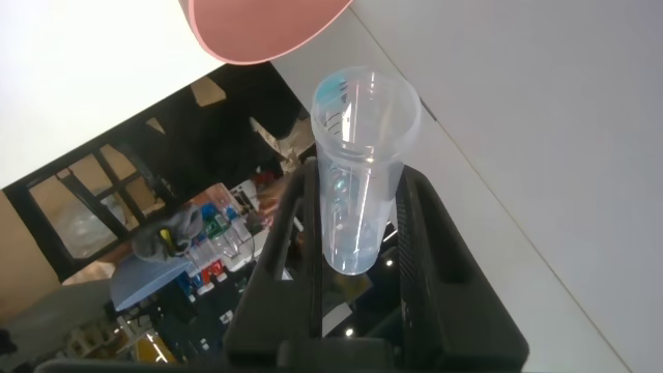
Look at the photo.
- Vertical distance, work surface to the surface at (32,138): 0 centimeters
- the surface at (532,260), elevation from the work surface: 39 centimeters
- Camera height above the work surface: 20 centimeters
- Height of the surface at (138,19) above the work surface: 0 centimeters
